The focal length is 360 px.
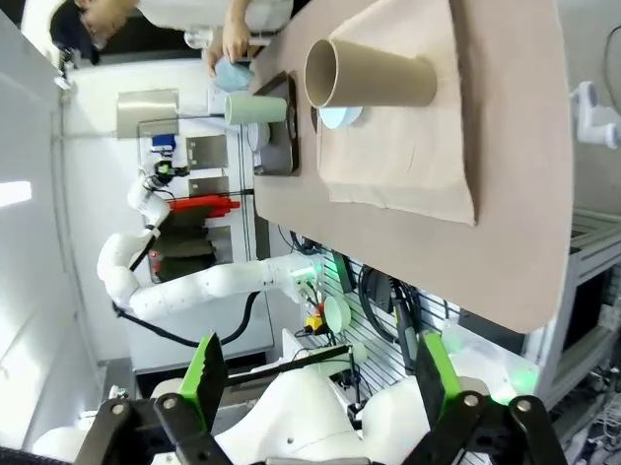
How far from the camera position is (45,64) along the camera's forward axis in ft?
9.314

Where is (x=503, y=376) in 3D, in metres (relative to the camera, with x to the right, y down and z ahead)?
(0.329, 0.245, 0.515)

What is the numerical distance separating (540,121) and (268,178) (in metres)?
0.957

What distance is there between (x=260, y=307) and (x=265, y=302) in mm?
97

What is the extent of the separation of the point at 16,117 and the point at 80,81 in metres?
1.447

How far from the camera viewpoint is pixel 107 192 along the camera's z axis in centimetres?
402.6

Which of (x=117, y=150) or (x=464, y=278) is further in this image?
(x=117, y=150)

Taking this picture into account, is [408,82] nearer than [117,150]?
Yes

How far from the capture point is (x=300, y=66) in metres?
0.823

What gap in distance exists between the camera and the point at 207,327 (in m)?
4.569

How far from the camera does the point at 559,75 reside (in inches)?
10.66

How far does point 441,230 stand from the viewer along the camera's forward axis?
1.565ft

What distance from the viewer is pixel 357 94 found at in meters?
0.386

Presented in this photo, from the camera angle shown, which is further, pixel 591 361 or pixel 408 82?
pixel 591 361

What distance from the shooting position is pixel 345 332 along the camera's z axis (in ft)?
3.620

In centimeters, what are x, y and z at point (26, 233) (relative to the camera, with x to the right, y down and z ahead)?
(-279.1, -0.5, 272.7)

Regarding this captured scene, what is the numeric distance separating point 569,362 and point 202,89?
4632mm

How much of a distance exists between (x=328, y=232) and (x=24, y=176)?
345.9cm

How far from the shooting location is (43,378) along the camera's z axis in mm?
2626

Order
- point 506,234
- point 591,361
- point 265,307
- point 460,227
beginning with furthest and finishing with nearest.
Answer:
point 265,307 > point 591,361 > point 460,227 > point 506,234

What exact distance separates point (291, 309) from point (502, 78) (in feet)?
12.194

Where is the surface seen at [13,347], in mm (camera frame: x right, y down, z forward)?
(-2543, 957, 2175)

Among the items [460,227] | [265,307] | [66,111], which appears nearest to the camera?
[460,227]
